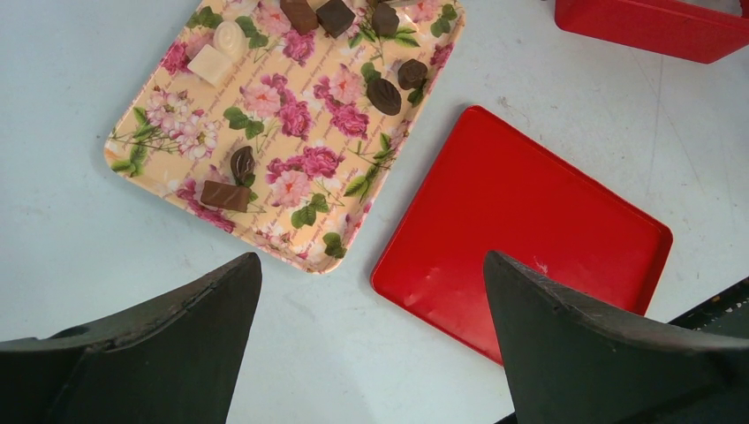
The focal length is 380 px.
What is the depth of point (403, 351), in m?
0.331
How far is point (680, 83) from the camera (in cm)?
41.6
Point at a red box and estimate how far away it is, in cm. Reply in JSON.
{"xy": [675, 28], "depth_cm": 37.5}
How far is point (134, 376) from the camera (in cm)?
7.1
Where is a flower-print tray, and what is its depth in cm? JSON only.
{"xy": [290, 108], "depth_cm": 34.0}
